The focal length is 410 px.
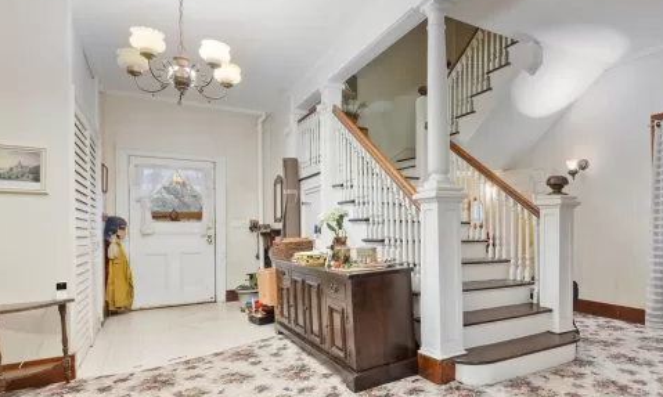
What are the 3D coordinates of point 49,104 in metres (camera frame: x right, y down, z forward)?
(-2.04, -0.68, 3.56)

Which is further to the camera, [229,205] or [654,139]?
[229,205]

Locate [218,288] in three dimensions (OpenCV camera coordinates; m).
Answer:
(-1.60, 1.36, 6.43)

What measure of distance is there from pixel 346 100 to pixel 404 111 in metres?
1.21

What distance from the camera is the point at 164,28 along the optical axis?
419 centimetres

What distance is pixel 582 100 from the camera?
457cm

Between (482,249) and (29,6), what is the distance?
4.12 meters

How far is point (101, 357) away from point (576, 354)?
4000mm

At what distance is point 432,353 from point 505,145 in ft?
11.1

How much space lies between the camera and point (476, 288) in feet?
10.5

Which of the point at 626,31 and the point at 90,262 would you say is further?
the point at 90,262

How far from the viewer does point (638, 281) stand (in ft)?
12.7

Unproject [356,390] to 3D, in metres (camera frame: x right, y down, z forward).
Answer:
(0.18, 1.25, 2.60)

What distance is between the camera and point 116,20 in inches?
160

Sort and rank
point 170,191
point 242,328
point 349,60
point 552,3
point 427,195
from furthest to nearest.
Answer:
point 170,191 > point 242,328 > point 349,60 > point 552,3 > point 427,195

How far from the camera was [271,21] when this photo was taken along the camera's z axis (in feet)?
12.7

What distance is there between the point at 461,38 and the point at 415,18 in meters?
3.51

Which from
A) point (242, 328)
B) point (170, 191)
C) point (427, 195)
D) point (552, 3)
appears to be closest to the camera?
point (427, 195)

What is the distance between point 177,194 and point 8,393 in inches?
139

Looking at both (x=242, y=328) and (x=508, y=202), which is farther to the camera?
(x=242, y=328)

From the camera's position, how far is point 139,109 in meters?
6.27

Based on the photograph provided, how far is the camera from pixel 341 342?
287 cm

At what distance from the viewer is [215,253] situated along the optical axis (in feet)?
21.2
